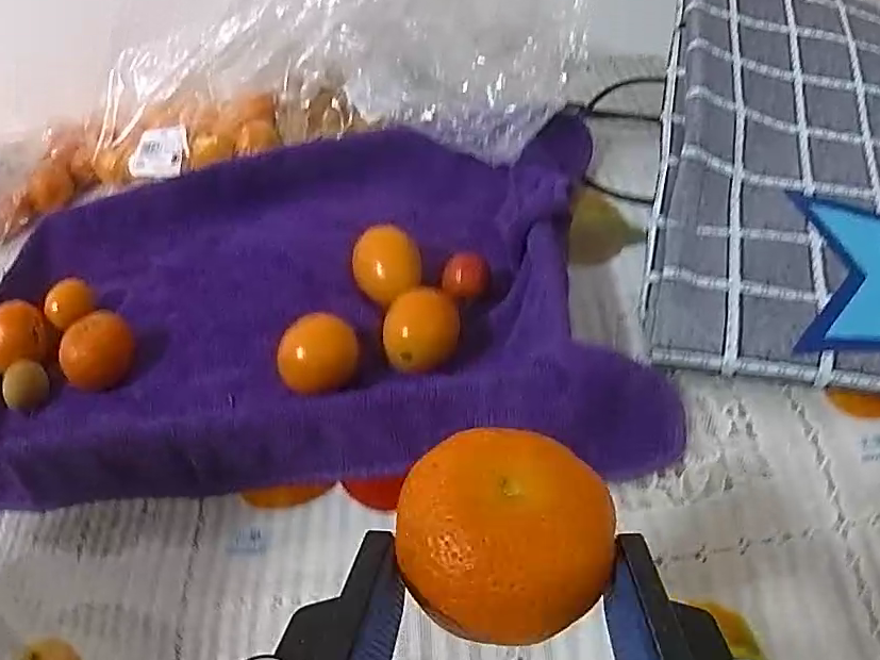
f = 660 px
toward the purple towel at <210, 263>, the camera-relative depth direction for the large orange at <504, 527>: farther
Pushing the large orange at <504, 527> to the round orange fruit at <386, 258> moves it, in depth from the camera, farther
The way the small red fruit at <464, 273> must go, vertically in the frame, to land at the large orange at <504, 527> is down.
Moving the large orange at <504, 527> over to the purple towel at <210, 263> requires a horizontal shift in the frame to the left.
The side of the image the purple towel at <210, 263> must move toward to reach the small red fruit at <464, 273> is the right.
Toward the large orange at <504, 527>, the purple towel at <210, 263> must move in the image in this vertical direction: down.
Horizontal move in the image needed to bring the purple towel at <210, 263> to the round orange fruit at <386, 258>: right.
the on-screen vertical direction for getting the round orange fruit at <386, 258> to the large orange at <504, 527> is down
